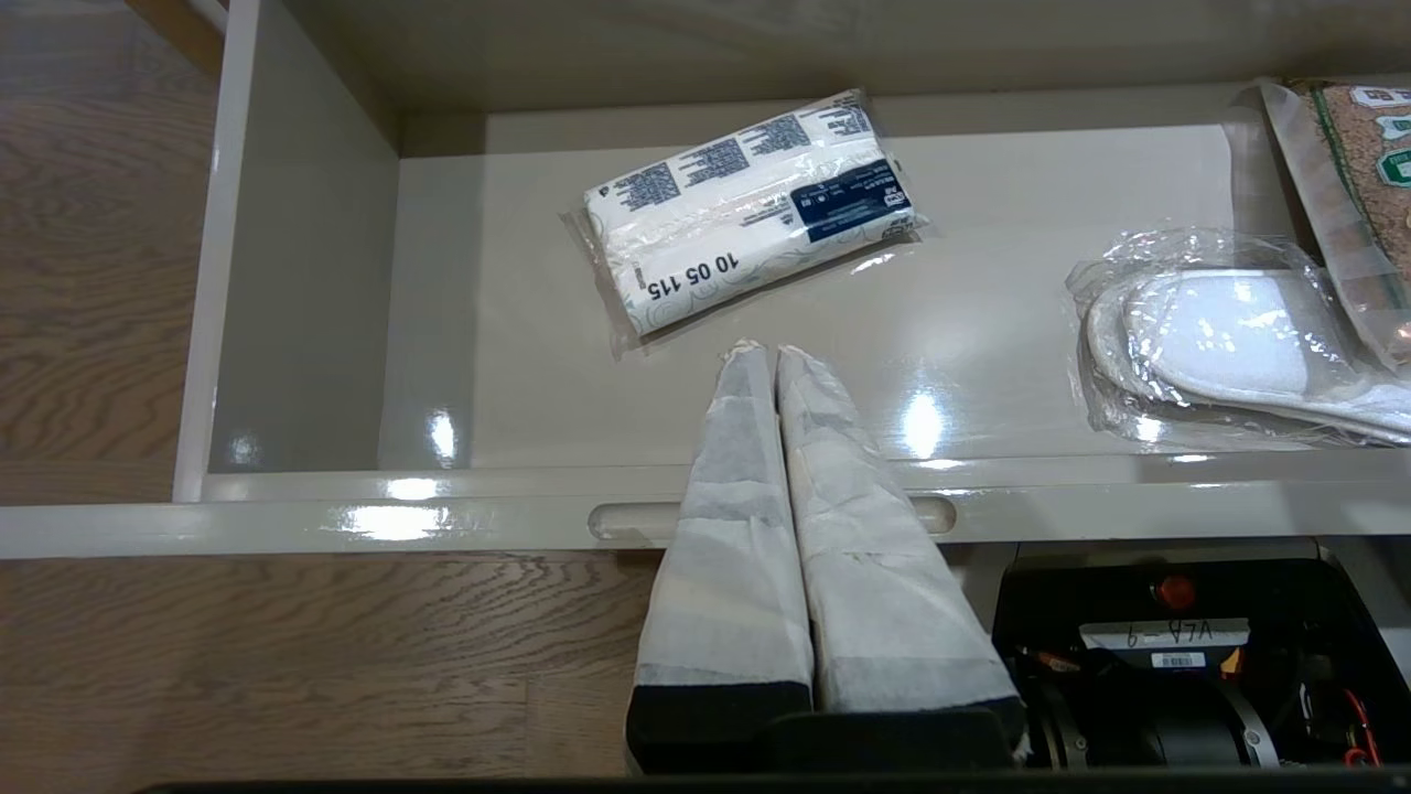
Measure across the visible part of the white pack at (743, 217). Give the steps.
Real span: about 9.9 cm
Edge pixels: (714, 140), (770, 285)
Span in pixels = sqrt((770 - 714)^2 + (285 - 140)^2) = 155 px
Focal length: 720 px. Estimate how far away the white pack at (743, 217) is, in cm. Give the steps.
Distance = focal length * real span / span in pixels = 720 * 9.9 / 155 = 46.0 cm
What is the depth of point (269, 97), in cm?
35.9
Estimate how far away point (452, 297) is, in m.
0.474
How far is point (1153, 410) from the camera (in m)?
0.434
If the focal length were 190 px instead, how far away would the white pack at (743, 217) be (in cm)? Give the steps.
Distance = focal length * real span / span in pixels = 190 * 9.9 / 155 = 12.1 cm
